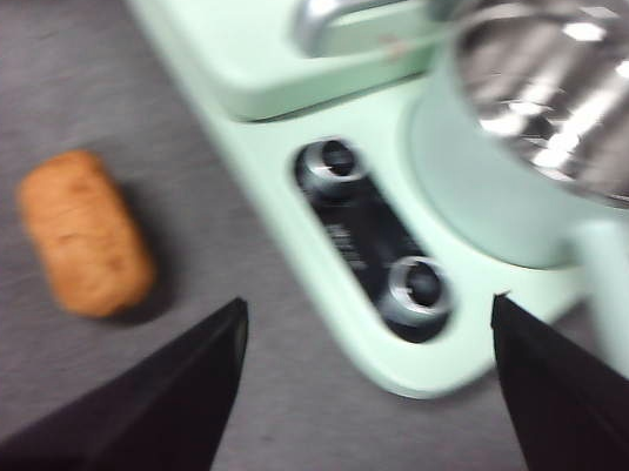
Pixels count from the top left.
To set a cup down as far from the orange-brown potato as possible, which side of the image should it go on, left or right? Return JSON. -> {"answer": "right"}
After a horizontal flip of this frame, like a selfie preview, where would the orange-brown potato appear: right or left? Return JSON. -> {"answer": "right"}
